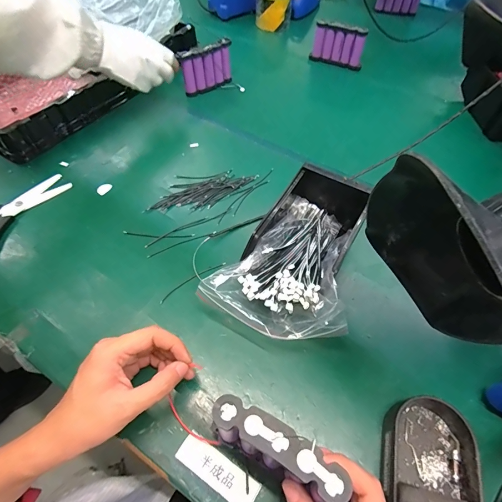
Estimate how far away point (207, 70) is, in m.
0.641
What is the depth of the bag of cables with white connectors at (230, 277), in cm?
39.4
